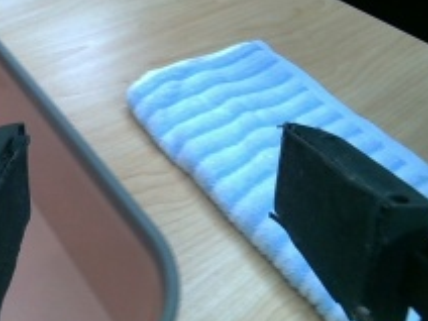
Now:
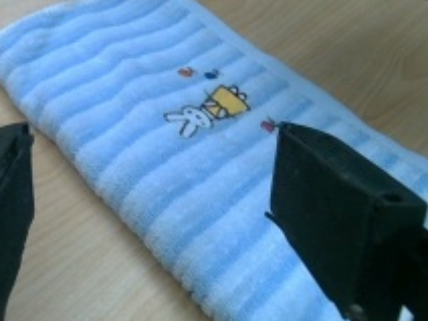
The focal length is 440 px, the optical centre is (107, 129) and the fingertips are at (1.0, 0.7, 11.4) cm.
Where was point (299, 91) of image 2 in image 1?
[393, 152]
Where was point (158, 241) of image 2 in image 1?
[289, 261]
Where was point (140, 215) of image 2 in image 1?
[273, 239]
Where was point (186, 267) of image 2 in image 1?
[314, 284]
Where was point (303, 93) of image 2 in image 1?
[397, 154]
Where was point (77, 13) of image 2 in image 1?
[200, 68]
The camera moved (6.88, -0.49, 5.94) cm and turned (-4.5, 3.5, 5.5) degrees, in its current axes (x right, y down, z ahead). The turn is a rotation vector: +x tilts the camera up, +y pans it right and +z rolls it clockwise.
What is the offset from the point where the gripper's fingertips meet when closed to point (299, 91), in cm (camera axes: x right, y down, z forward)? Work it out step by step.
In image 1: (393, 152)
Lens distortion: small
Without the rotation = (393, 152) rotated by (4.5, -3.5, -5.5) degrees = (356, 92)
Parallax in x = 356 - 299 = 57 px
Pixels from centre = 356 - 107 = 249 px
Depth = (focal length × move right - pixels from centre × move ahead) / parallax = (440 × 6.88 - 249 × 5.94) / 57 = (3027.2 - 1479.06) / 57 = 1548.14 / 57 = 27.2 cm
Right of the camera = (x - centre x) × depth / focal length = (299 - 107) × 27.2 / 440 = 11.9 cm
Down from the camera = (y - centre y) × depth / focal length = (91 - 129) × 27.2 / 440 = -2.3 cm
From the fingertips = (right, down, depth) - fingertips = (11.9, -2.3, 27.2) - (1.0, 0.7, 11.4) = (10.9, -3.0, 15.8) cm
If I closed now, would that point be between the fingertips? no
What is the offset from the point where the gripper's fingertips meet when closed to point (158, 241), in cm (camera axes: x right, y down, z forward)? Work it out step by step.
In image 1: (289, 261)
Lens distortion: small
Without the rotation = (289, 261) rotated by (4.5, -3.5, -5.5) degrees = (265, 206)
Parallax in x = 265 - 158 = 107 px
Pixels from centre = 265 - 107 = 158 px
Depth = (focal length × move right - pixels from centre × move ahead) / parallax = (440 × 6.88 - 158 × 5.94) / 107 = (3027.2 - 938.52) / 107 = 2088.68 / 107 = 19.5 cm
Right of the camera = (x - centre x) × depth / focal length = (158 - 107) × 19.5 / 440 = 2.3 cm
Down from the camera = (y - centre y) × depth / focal length = (241 - 129) × 19.5 / 440 = 5.0 cm
From the fingertips = (right, down, depth) - fingertips = (2.3, 5.0, 19.5) - (1.0, 0.7, 11.4) = (1.3, 4.3, 8.1) cm
If I closed now, would that point be between the fingertips? no
